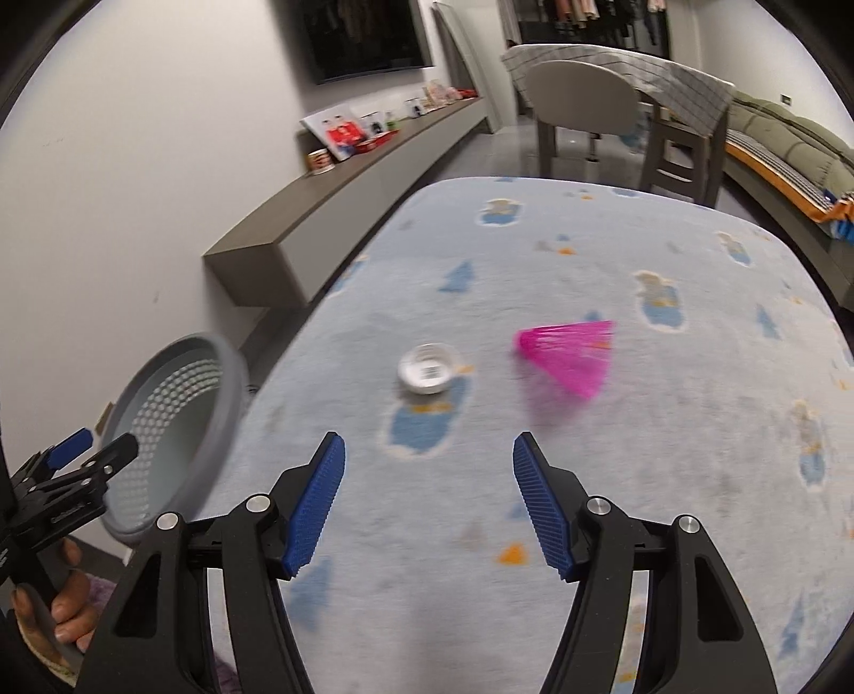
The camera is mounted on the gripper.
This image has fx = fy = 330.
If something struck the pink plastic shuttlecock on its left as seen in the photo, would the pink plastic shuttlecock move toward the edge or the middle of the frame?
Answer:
the edge
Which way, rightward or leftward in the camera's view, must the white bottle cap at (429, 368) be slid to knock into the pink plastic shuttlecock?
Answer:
rightward
